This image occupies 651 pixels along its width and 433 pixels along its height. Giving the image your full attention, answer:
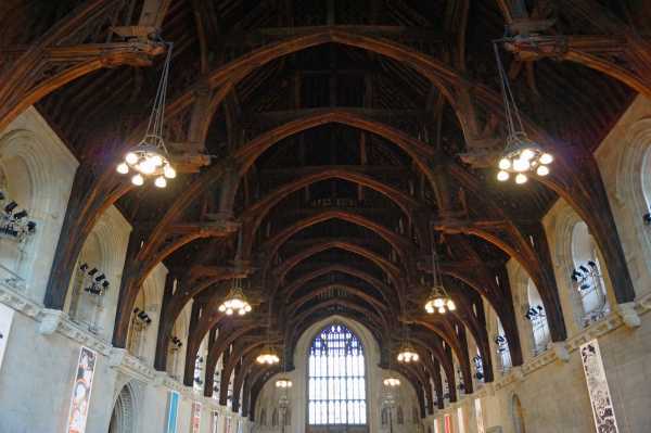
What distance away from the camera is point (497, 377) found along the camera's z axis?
67.5 feet

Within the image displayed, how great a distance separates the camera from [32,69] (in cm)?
884

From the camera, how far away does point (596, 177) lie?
1230cm

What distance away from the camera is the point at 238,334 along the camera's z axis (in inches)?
1034

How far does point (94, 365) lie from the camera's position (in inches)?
534

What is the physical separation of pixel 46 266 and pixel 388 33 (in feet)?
32.6

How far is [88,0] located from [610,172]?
38.8 ft

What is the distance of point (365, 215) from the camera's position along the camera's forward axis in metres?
21.5

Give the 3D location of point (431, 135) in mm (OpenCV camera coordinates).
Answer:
(3327, -2559, 15688)

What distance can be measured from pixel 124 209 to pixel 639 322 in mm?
14094

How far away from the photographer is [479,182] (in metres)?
15.4

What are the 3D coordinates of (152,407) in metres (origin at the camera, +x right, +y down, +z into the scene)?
(-6.08, 6.71, 17.53)

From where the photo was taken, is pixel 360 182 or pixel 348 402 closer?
pixel 360 182

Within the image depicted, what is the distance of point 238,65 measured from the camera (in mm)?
12234

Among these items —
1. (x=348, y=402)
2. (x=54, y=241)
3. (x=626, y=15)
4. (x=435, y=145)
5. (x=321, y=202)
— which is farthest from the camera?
(x=348, y=402)

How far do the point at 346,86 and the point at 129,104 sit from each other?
26.8 feet

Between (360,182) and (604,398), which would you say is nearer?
(604,398)

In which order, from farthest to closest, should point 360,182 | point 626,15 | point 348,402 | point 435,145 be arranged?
1. point 348,402
2. point 360,182
3. point 435,145
4. point 626,15

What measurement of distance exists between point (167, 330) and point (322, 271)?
1068 cm

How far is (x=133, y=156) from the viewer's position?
777 cm

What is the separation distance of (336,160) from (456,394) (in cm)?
1531

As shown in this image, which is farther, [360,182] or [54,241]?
[360,182]

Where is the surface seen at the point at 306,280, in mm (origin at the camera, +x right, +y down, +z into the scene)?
(-1055, 3557, 27719)
